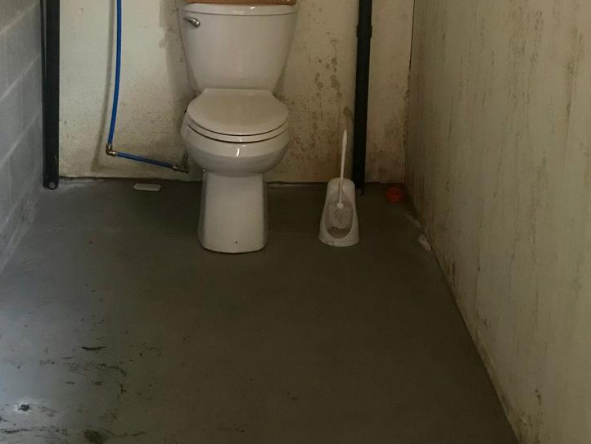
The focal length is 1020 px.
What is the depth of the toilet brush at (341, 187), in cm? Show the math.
Opposite edges: (346, 128), (345, 248)
Physical size across the line of sight ≈ 41.4 cm
Apparent size = √((346 − 345)² + (248 − 128)²) = 120 px
Depth = focal length × physical size ÷ apparent size = 1020 × 41.4 ÷ 120 = 351.9 cm
